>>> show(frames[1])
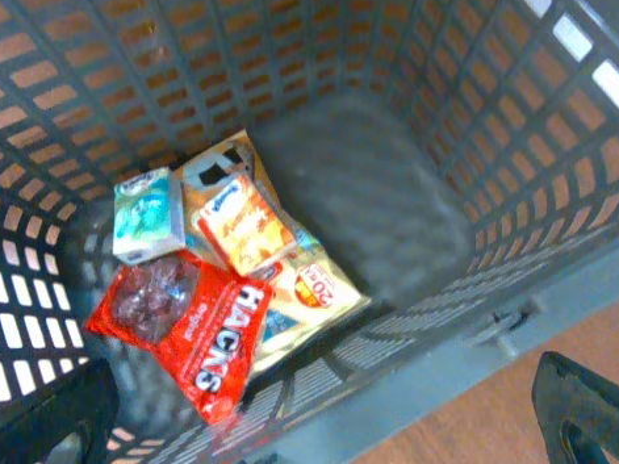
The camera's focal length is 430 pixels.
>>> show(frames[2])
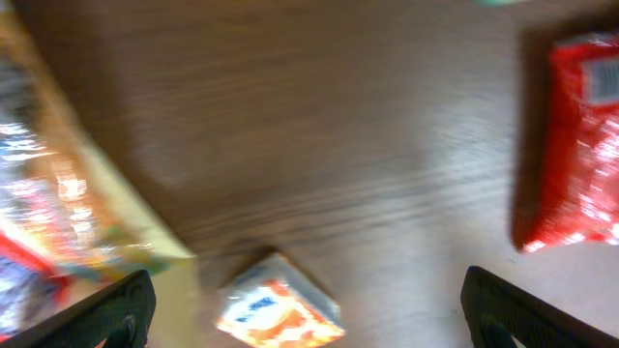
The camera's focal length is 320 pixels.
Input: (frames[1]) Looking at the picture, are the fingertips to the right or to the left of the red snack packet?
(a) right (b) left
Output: (a)
